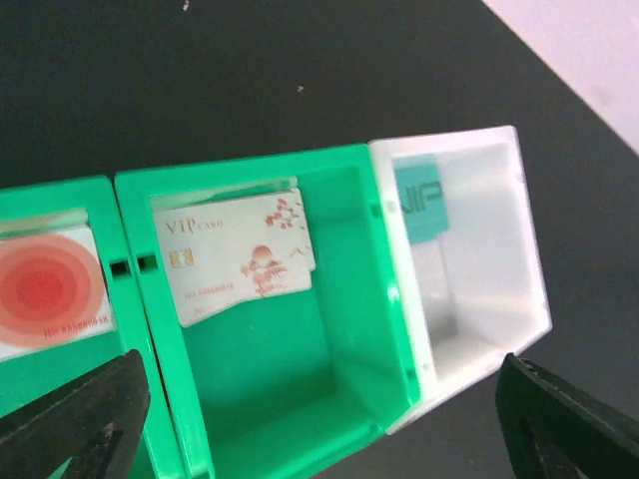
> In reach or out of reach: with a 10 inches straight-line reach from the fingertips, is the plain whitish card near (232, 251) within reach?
Yes.
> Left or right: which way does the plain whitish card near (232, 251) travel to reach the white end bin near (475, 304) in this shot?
Right.
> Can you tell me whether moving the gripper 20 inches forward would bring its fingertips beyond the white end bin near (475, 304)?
Yes.
